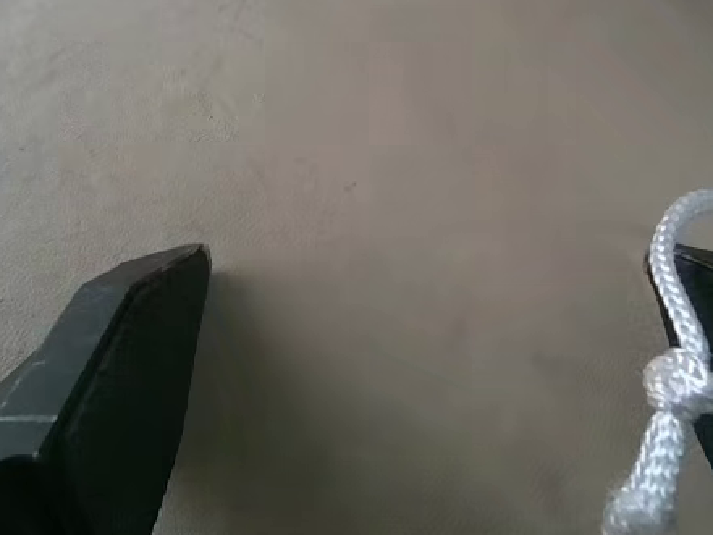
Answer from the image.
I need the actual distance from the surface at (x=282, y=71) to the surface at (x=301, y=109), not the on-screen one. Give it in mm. The estimated distance from the surface at (x=301, y=109) to the surface at (x=282, y=71) is 10 mm.
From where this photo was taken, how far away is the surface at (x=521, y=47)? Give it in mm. From where the picture was taken, the surface at (x=521, y=47) is about 137 mm away.
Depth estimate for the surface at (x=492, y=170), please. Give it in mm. The camera sees the surface at (x=492, y=170) at a depth of 119 mm.
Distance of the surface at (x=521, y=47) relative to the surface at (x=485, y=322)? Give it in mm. A string stretched from the surface at (x=485, y=322) to the surface at (x=521, y=47) would measure 67 mm.
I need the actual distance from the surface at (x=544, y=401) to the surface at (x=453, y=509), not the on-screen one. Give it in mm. A straight line from the surface at (x=544, y=401) to the surface at (x=453, y=509) would be 22 mm long.
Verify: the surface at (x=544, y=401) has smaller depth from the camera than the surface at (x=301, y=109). yes
